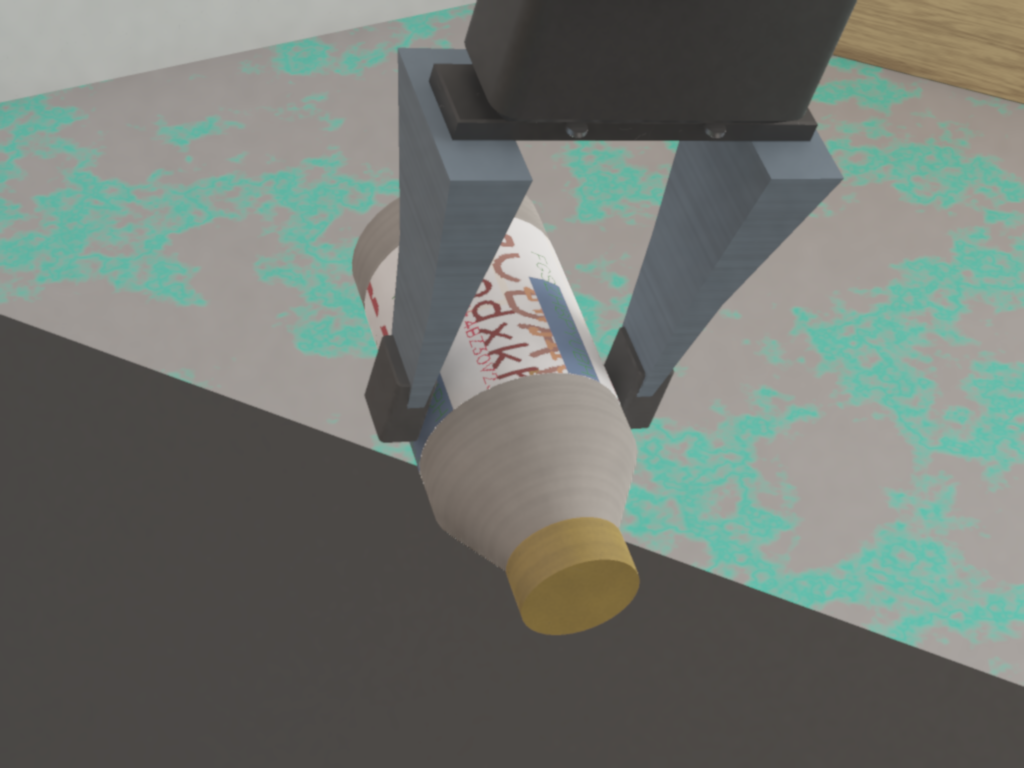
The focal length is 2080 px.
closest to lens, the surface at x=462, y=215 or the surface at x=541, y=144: the surface at x=462, y=215
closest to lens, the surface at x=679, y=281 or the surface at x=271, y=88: the surface at x=679, y=281
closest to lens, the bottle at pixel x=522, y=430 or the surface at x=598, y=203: the bottle at pixel x=522, y=430
